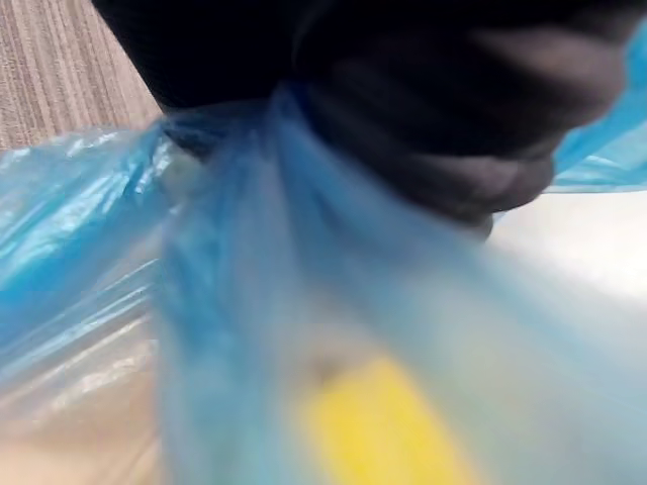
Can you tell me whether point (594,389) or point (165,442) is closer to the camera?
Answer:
Point (165,442) is closer to the camera.
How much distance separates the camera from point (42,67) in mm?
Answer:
Close to 539 millimeters.
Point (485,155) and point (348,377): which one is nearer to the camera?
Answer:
Point (485,155) is nearer the lens.
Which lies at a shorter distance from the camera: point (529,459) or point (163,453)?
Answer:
Point (163,453), by the look of it.
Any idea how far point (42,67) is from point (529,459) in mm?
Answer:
837 millimeters or so.
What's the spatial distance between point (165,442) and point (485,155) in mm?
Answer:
It comes to 110 millimeters.
